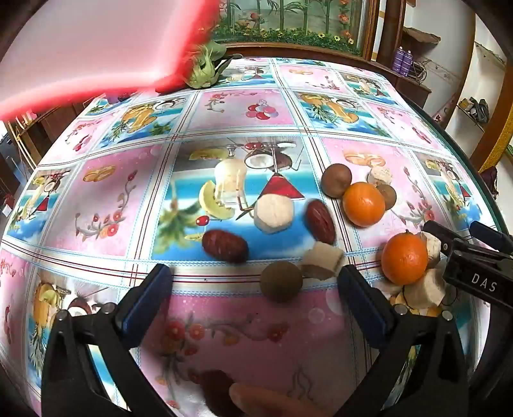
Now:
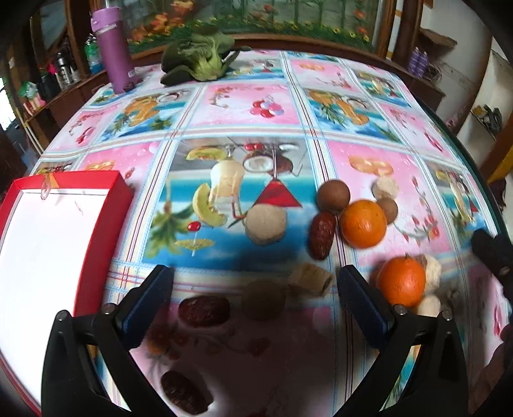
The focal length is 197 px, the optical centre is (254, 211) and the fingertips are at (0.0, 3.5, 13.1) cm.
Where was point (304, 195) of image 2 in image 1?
[305, 187]
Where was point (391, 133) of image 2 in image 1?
[381, 129]
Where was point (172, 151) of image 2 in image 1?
[174, 153]
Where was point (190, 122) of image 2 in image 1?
[189, 126]
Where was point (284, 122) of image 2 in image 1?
[280, 122]
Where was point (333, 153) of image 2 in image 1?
[328, 148]
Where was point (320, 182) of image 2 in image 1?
[319, 174]
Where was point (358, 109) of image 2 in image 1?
[347, 109]
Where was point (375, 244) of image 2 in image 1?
[377, 224]
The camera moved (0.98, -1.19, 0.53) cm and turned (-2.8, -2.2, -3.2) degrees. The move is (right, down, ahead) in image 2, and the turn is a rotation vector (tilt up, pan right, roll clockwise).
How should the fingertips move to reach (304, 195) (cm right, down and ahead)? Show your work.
Match in image 1: (305, 187)
Lens distortion: small
With the camera's turn undone = (305, 187) rotated by (2.8, 2.2, 3.2) degrees = (315, 180)
Disparity in y = 180 - 195 = -15 px
Pixels from centre = 180 - 211 = -31 px
Depth = (focal length * move down - pixels from centre * move ahead) / disparity = (197 * (-1.19) - (-31) * 0.53) / (-15) = (-234.43 - (-16.43)) / (-15) = -218 / (-15) = 14.5 cm
Right of the camera = (x - centre x) * depth / focal length = (304 - 254) * 14.5 / 197 = 3.7 cm
Down from the camera = (y - centre y) * depth / focal length = (195 - 211) * 14.5 / 197 = -1.2 cm
Offset = (right, down, depth) - fingertips = (3.7, -1.2, 14.5) - (0.0, 3.5, 13.1) = (3.7, -4.7, 1.4) cm
If I closed now, would that point be between the fingertips? no
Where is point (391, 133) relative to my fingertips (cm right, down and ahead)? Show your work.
Match in image 1: (381, 129)
Lens distortion: significant, but it mostly cancels in the depth
With the camera's turn undone = (381, 129) rotated by (2.8, 2.2, 3.2) degrees = (400, 123)
Disparity in y = 123 - 133 = -10 px
Pixels from centre = 123 - 211 = -88 px
Depth = (focal length * move down - pixels from centre * move ahead) / disparity = (197 * (-1.19) - (-88) * 0.53) / (-10) = (-234.43 - (-46.64)) / (-10) = -187.79 / (-10) = 18.8 cm
Right of the camera ≈ 17.2 cm
Down from the camera ≈ -9.7 cm
Offset = (right, down, depth) - fingertips = (17.2, -9.7, 18.8) - (0.0, 3.5, 13.1) = (17.2, -13.2, 5.7) cm
If I closed now, would that point be between the fingertips? no
